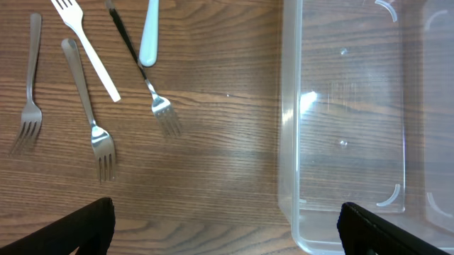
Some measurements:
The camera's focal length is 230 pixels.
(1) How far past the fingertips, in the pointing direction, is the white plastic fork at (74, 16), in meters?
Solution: 0.256
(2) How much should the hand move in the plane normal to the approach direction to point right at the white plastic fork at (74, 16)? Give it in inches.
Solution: left 7.8 and up 2.9
